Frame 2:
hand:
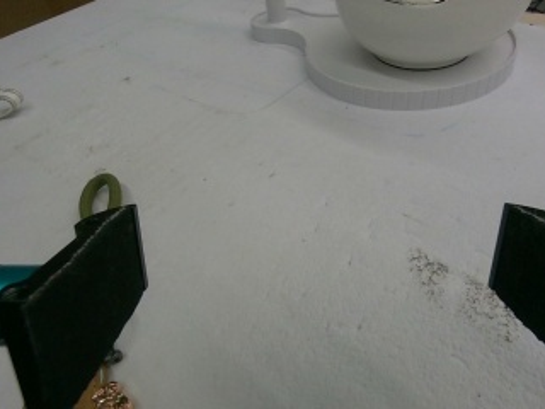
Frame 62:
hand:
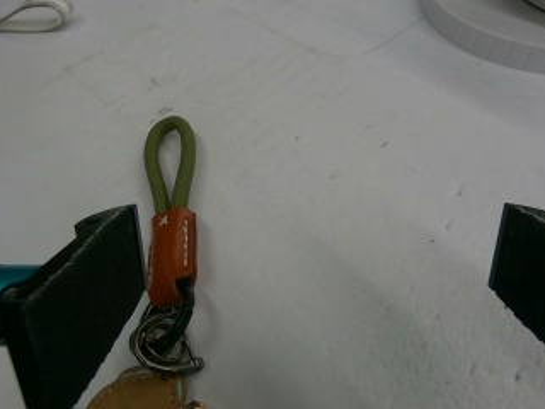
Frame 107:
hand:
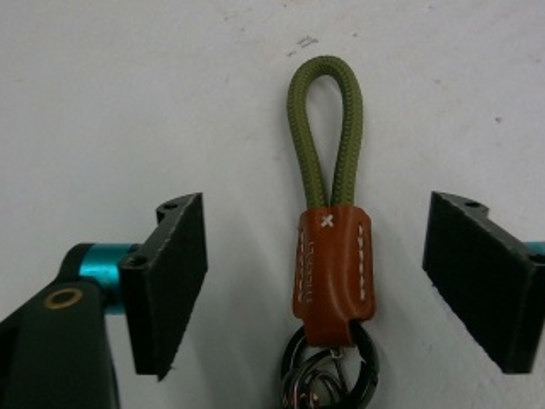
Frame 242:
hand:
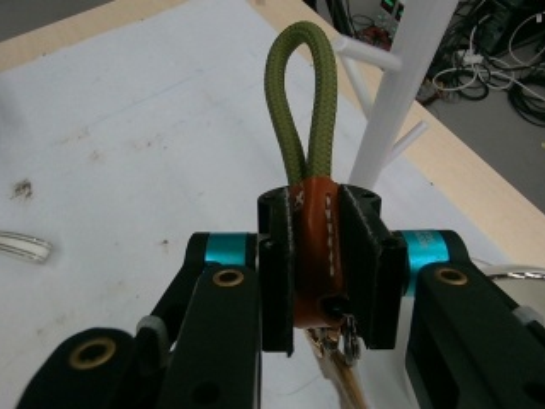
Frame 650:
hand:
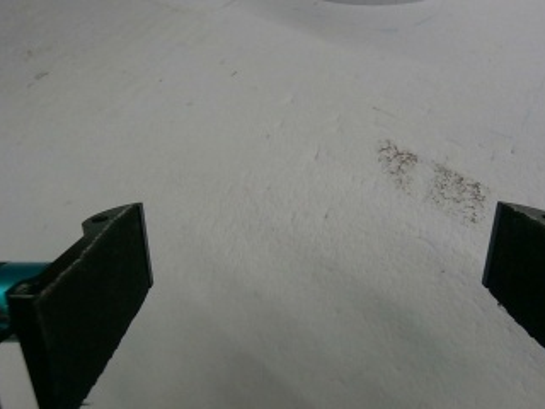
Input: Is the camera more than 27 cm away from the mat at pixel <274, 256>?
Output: No.
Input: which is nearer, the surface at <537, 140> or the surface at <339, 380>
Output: That would be the surface at <339, 380>.
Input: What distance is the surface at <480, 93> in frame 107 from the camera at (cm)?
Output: It's 14.0 cm away.
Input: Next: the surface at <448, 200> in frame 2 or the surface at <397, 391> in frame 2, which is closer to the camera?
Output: The surface at <397, 391> in frame 2 is nearer.
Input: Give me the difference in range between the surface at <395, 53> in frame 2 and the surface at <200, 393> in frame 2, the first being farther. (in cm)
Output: Around 10.6 cm deeper.
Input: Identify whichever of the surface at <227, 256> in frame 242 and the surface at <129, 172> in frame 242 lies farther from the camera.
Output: Farther: the surface at <129, 172> in frame 242
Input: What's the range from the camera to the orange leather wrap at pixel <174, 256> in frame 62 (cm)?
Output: Approximately 14.3 cm.
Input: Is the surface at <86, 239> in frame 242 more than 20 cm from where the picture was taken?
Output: Yes.
